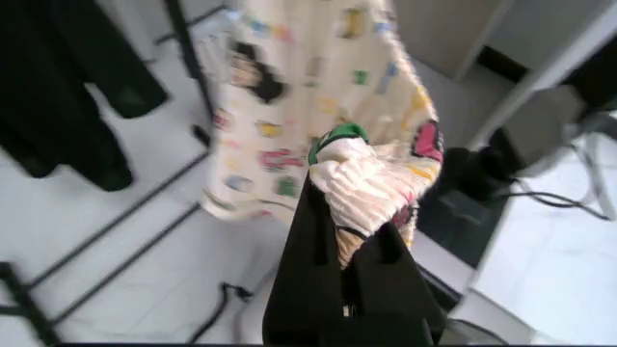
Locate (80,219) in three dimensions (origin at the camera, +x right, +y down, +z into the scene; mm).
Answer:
(-746, 147, 1030)

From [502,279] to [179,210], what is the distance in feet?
3.498

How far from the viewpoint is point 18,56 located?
0.407 metres

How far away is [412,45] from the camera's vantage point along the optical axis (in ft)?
4.863

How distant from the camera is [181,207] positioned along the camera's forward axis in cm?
107.4

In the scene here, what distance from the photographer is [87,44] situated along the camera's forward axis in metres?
0.390

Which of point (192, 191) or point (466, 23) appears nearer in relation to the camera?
point (192, 191)

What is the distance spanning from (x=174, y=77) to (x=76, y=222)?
685 mm

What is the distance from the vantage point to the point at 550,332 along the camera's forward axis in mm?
888

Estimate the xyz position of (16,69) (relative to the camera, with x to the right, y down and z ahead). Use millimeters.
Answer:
(-394, -144, 425)

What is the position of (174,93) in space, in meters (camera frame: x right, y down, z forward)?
(-0.548, -0.343, 1.309)

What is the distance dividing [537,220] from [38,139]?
1.387m

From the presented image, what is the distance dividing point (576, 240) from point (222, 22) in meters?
1.699

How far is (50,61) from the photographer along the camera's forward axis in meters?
0.419

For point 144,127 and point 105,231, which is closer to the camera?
point 105,231

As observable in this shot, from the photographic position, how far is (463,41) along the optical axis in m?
1.334

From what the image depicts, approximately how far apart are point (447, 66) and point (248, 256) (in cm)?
122.0

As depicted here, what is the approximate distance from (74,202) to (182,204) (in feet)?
1.182

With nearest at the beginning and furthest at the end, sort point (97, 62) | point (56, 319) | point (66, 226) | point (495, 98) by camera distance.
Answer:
1. point (97, 62)
2. point (56, 319)
3. point (66, 226)
4. point (495, 98)

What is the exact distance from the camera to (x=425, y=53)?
1.467m

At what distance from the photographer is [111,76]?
42.9 centimetres

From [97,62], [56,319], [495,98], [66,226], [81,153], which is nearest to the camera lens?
[97,62]

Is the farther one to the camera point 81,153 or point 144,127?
point 144,127
